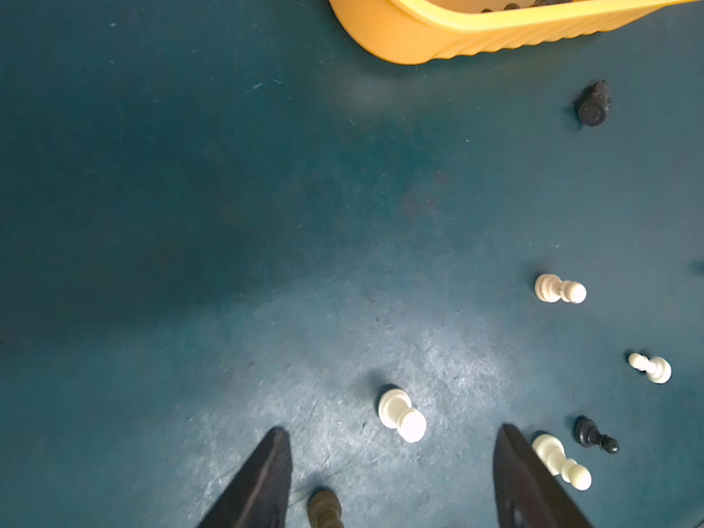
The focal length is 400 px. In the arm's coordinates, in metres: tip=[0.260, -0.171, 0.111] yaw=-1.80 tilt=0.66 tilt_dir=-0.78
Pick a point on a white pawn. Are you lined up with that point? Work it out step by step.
White pawn: at (402, 416)
Spot straight below the gripper: (312, 364)
Error right in the picture ≈ 0.036 m
Error up in the picture ≈ -0.019 m
Picture right, in the arm's axes = (cos(yaw), sin(yaw)) = (cos(-1.80), sin(-1.80)) = (-0.227, -0.974)
Picture up, in the arm's axes = (-sin(yaw), cos(yaw)) = (0.974, -0.227)
Move = error right × picture right + error up × picture up = 0.036 × (-0.227, -0.974) + (-0.019) × (0.974, -0.227) = (-0.027, -0.031) m
New position = tip + move = (0.260, -0.171) + (-0.027, -0.031) = (0.233, -0.202) m
Length of the move = √((-0.027)² + (-0.031)²) = 0.041 m
Lined up (within 0.02 m)? 0.041 ≥ 0.02, so no
